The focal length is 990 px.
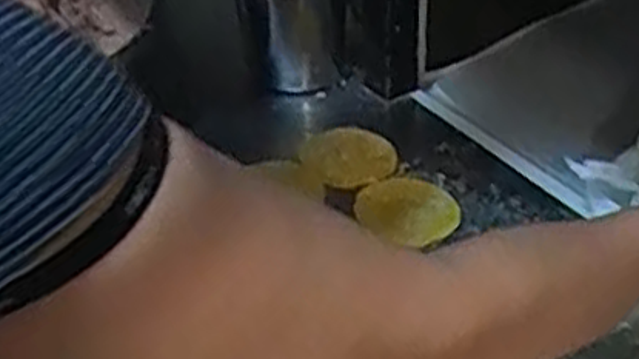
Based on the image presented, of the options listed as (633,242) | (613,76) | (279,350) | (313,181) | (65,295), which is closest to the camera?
(65,295)

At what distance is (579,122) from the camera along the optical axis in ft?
2.950

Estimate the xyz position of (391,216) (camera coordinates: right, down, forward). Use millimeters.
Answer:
(58, 30, 794)

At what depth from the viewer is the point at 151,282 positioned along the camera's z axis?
1.080 feet

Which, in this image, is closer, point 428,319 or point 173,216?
point 173,216

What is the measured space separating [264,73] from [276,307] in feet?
1.872

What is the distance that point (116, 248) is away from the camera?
31.5 centimetres

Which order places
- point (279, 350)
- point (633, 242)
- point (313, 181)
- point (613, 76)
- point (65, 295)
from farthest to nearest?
point (613, 76), point (313, 181), point (633, 242), point (279, 350), point (65, 295)

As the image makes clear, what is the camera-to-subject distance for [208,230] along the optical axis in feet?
1.098

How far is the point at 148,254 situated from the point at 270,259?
0.160 feet

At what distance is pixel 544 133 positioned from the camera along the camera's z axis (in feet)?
2.957

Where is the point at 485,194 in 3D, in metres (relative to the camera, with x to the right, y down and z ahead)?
(0.135, 0.012, 0.800)

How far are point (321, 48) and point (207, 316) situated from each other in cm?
57.7

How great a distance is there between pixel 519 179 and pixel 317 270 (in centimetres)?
48.4

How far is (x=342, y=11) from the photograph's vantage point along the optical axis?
868 millimetres

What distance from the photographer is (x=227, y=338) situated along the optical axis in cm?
35.7

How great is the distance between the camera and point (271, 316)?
1.192 feet

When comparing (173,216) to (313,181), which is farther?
(313,181)

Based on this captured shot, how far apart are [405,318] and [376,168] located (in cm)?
43.0

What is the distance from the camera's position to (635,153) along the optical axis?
73.8 cm

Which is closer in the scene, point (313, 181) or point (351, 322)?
point (351, 322)

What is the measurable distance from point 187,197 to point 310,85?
0.607m

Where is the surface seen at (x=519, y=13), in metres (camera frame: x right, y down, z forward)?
(0.208, -0.173, 1.019)
